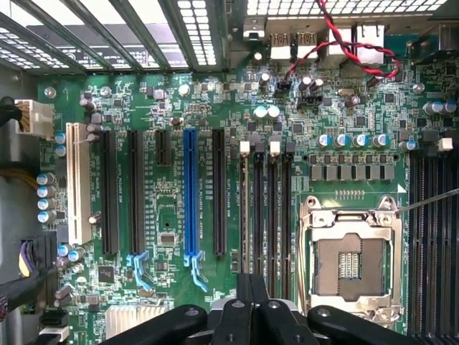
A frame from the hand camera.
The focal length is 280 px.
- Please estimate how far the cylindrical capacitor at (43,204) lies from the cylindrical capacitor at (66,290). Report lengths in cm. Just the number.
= 6.6
